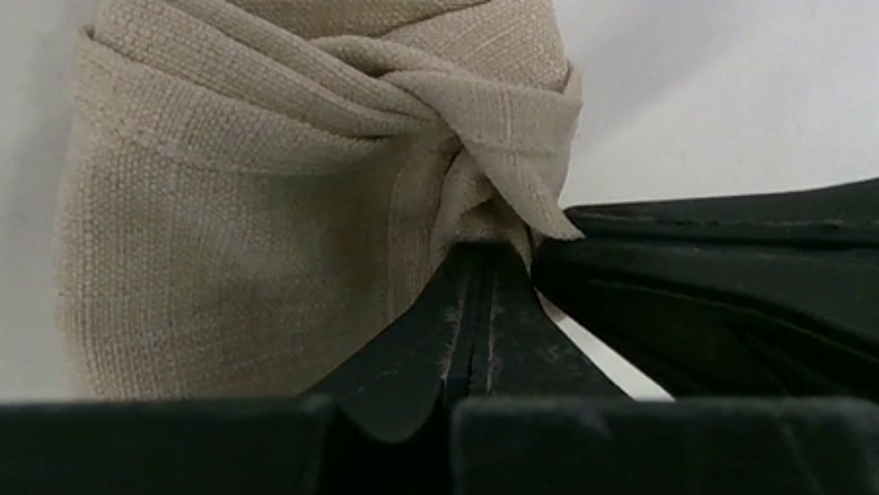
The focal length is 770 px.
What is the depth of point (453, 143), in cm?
14.4
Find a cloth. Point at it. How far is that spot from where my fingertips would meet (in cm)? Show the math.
Where the fingertips would meet: pixel (486, 260), depth ≈ 14.9 cm
Cloth: pixel (300, 122), depth ≈ 12.5 cm
Ahead = object depth - fingertip depth = 12.5 - 14.9 = -2.4 cm
Right of the fingertips ≈ -2.9 cm
Down from the fingertips ≈ -2.5 cm
Distance = √(ahead² + right² + down²) = √((-2.4)² + (-2.9)² + (-2.5)²) = 4.5 cm
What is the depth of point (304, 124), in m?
0.12
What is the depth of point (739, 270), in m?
0.10
